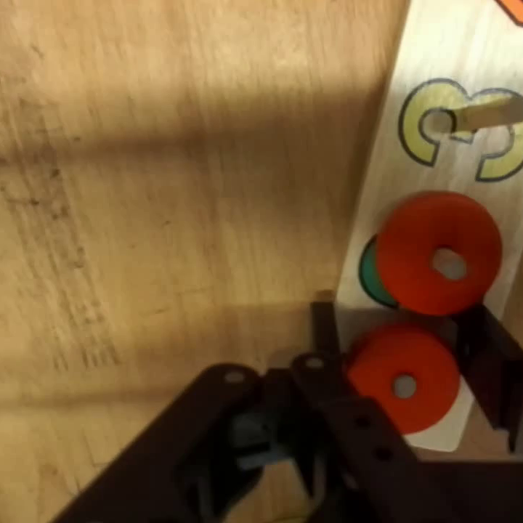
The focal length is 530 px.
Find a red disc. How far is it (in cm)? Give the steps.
Position in the image: (441, 220)
Opposite edges: (376, 253), (501, 253)
Apparent span = 501 − 376 = 125 px
Physical span ≈ 3.6 cm
Depth = focal length × physical span ÷ apparent span = 530 × 3.6 ÷ 125 = 15.3 cm
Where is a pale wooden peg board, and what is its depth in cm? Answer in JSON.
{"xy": [466, 46], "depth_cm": 16.1}
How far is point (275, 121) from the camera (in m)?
0.166
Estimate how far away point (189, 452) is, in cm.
9.4
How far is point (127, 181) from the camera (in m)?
0.167
